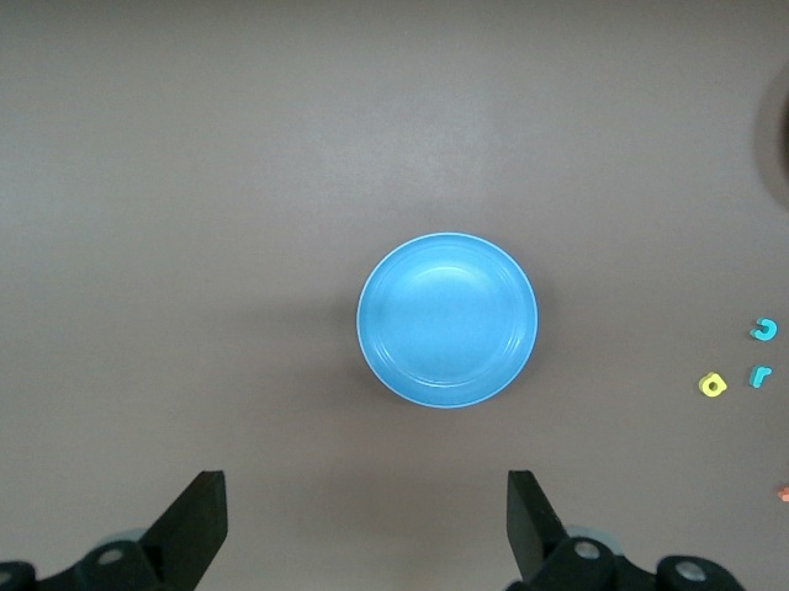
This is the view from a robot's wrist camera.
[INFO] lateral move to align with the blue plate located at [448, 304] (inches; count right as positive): 2.6
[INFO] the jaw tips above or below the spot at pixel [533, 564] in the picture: above
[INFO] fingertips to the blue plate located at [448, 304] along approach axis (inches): 15.0
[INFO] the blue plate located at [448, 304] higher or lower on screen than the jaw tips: higher
